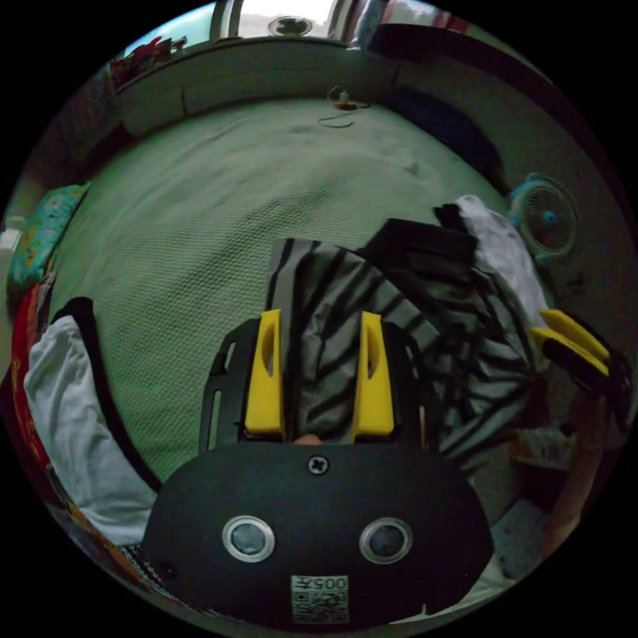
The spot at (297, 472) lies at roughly 4.4 cm from the camera.
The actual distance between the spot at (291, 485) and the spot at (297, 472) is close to 0.4 cm.
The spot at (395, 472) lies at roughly 4.3 cm from the camera.
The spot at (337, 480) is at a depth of 4.2 cm.
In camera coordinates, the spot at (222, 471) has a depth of 4.1 cm.
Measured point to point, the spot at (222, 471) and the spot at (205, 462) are 0.8 cm apart.
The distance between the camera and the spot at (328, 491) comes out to 4.0 cm.
